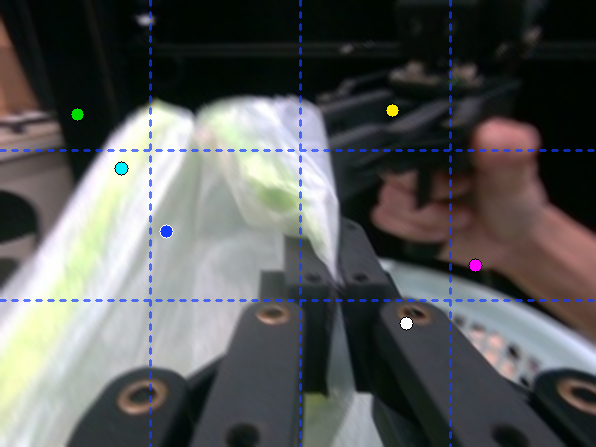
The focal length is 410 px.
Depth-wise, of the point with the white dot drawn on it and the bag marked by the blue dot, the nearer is the point with the white dot drawn on it.
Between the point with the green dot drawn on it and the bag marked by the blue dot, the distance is 1.51 meters.
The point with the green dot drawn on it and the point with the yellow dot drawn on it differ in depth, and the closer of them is the point with the yellow dot drawn on it.
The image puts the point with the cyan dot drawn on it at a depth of 0.14 meters.
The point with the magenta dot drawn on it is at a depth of 0.27 meters.
